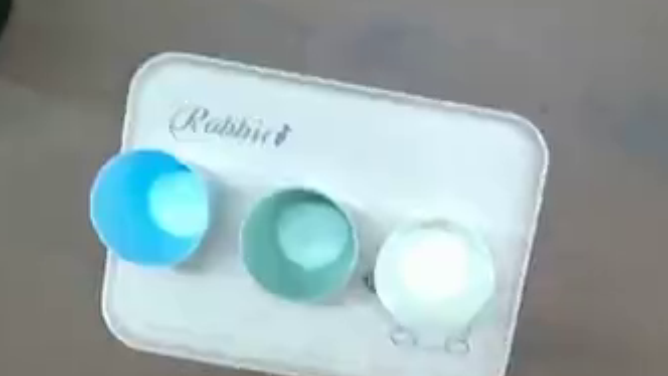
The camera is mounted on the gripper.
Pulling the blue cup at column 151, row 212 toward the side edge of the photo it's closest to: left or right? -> left
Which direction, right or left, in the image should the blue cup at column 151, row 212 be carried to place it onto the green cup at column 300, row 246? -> right
